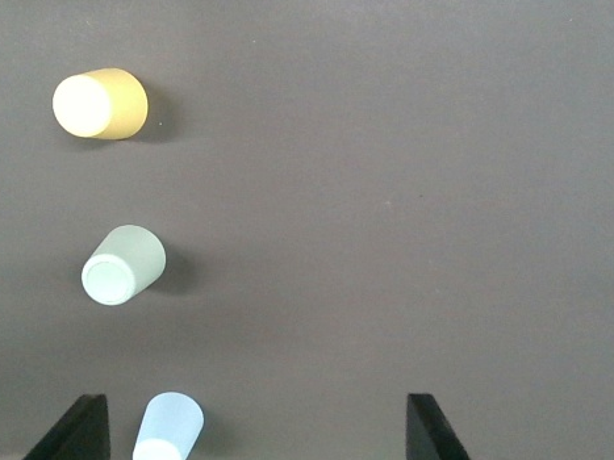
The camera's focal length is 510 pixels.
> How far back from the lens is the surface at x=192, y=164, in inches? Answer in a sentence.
The surface at x=192, y=164 sits 22.2 in from the camera.
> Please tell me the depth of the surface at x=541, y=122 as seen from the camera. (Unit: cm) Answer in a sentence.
In camera coordinates, the surface at x=541, y=122 has a depth of 55.7 cm.
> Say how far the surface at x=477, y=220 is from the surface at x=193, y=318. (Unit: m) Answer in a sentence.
A straight line from the surface at x=477, y=220 to the surface at x=193, y=318 would be 0.352 m long.
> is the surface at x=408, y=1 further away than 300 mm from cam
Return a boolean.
true
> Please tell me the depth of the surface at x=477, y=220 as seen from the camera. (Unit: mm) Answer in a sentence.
The surface at x=477, y=220 appears at a camera distance of 585 mm.
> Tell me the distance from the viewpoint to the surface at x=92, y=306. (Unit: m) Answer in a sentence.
The z-distance from the camera to the surface at x=92, y=306 is 0.607 m.
